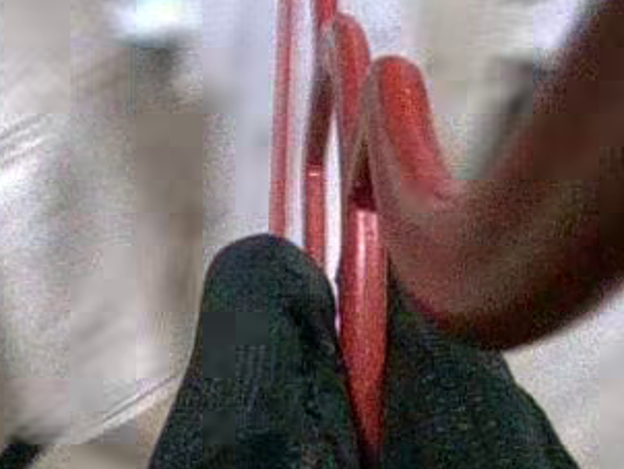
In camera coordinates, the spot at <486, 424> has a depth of seven centimetres.
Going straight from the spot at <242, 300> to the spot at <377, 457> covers two centimetres.
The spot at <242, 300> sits eight centimetres from the camera.
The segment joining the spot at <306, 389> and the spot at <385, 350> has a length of one centimetre.
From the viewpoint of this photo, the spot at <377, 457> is seven centimetres away.
